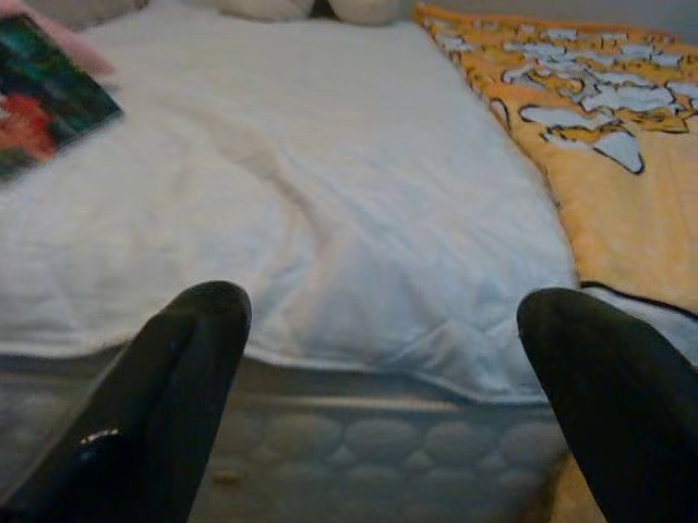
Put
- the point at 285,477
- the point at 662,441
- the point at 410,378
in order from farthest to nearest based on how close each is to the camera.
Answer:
the point at 285,477 > the point at 410,378 > the point at 662,441

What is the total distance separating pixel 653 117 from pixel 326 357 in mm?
716

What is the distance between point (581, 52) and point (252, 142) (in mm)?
992

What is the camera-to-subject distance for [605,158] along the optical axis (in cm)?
55.2

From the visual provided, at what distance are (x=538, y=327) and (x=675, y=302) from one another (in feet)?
1.23

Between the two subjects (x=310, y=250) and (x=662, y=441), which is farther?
(x=310, y=250)

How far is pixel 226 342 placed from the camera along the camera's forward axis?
85 millimetres

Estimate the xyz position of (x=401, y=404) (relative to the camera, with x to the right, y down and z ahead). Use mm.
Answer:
(44, 125, 392)

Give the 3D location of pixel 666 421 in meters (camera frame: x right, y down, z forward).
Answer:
(0.042, 0.021, 0.059)

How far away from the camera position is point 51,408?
0.41 meters

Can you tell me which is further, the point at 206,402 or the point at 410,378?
the point at 410,378

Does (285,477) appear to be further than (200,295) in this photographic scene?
Yes

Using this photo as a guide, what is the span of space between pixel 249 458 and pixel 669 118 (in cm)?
82.3

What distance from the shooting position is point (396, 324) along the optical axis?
369 millimetres

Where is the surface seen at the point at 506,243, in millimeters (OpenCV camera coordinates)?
(144, -18, 417)

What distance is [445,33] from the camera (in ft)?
3.96

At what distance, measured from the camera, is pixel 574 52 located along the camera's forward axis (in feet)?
3.66

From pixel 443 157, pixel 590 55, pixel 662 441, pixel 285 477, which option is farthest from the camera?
pixel 590 55

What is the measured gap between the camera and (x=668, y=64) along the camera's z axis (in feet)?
3.51

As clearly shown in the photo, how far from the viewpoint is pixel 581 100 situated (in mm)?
778

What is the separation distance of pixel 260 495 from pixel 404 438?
0.18m

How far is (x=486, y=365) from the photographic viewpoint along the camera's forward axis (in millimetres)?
359

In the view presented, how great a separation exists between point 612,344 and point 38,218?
45.5 centimetres
